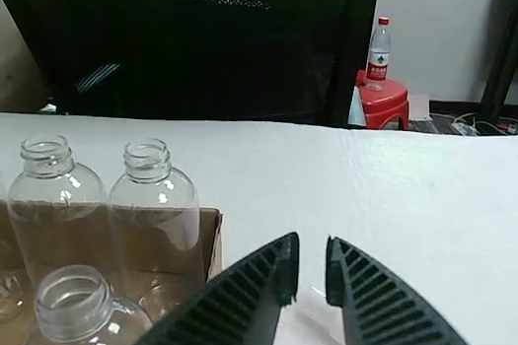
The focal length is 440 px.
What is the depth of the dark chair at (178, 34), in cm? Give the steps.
True span: about 45.7 cm
Opposite edges: (21, 34), (369, 34)
Apparent span = 369 - 21 = 348 px
Depth = focal length * true span / apparent span = 440 * 45.7 / 348 = 57.8 cm
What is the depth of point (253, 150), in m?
0.44
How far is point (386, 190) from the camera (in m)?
0.41
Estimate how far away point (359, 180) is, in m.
0.42
